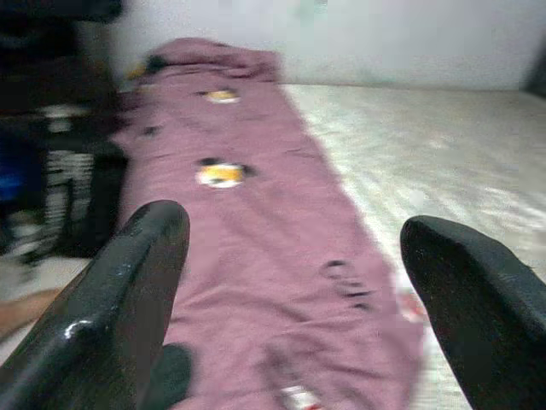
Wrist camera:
(1) Which object lies further away from the lens, the spot at (x=356, y=178) or the spot at (x=365, y=256)?
Solution: The spot at (x=356, y=178).
(2) quick check: the blanket at (x=257, y=214) or the spot at (x=476, y=379) closer to cam?
Solution: The spot at (x=476, y=379).
(3) How far away does the spot at (x=268, y=241) sit from the point where this was shot? Answer in centimeters.
Solution: 59.0 cm.
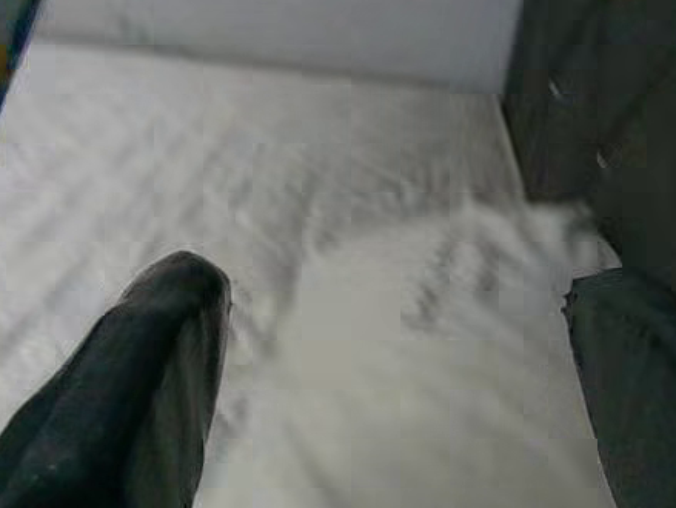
(4) Which object lies further away from the lens, the spot at (x=656, y=464) or the pillow at (x=444, y=360)?
Solution: The pillow at (x=444, y=360).
(5) quick check: the spot at (x=596, y=425) or the spot at (x=219, y=210) closer to cam?
Solution: The spot at (x=596, y=425).
(6) How far away does the spot at (x=652, y=334) sit from the point where this was shot? Answer in centimeters.
Solution: 7.6 cm.
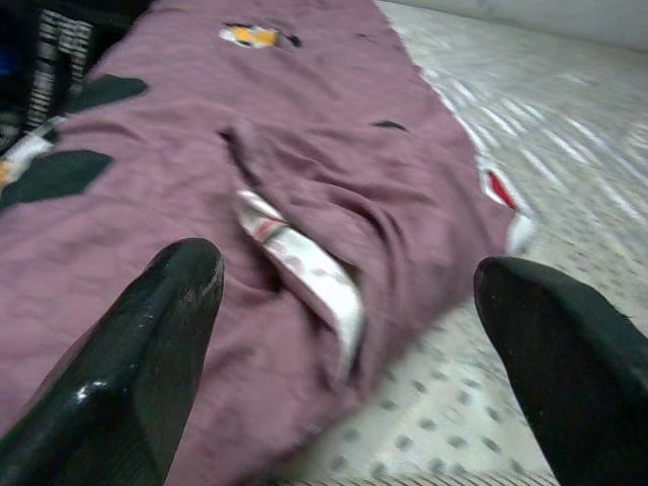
(7) Which object lies further away from the lens, the spot at (x=410, y=392) or the blanket at (x=304, y=269)?
Solution: The spot at (x=410, y=392).
(8) quick check: the spot at (x=508, y=183) or the spot at (x=242, y=428) closer to cam?
Solution: The spot at (x=242, y=428).
(9) How far away does the spot at (x=377, y=243) sit from the point where this was shot? Answer in centimeters.
Solution: 19.7 cm.
